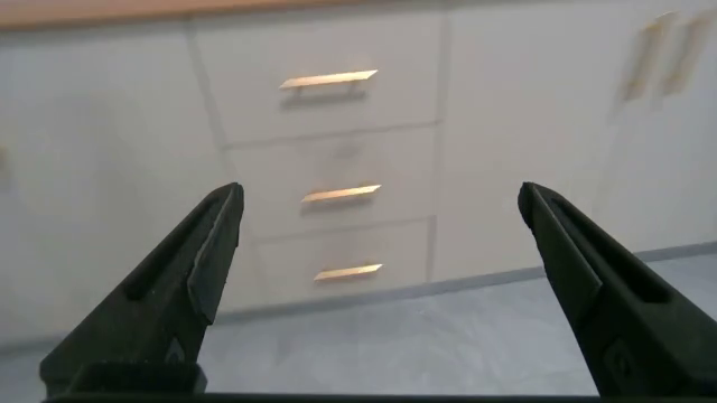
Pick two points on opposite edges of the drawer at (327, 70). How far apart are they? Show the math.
Actual size ≈ 37.6 cm
Edge pixels: (210, 80), (438, 62)
Size in the image = √((438 − 210)² + (80 − 62)²) = 229 px
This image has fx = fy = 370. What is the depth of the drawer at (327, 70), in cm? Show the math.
Distance from the camera = focal length × actual size ÷ size in the image = 370 × 37.6 ÷ 229 = 60.8 cm
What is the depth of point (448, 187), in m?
0.767
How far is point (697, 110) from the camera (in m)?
0.753
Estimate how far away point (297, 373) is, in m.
0.866
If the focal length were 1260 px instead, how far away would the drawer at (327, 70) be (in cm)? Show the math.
Distance from the camera = focal length × actual size ÷ size in the image = 1260 × 37.6 ÷ 229 = 206.9 cm
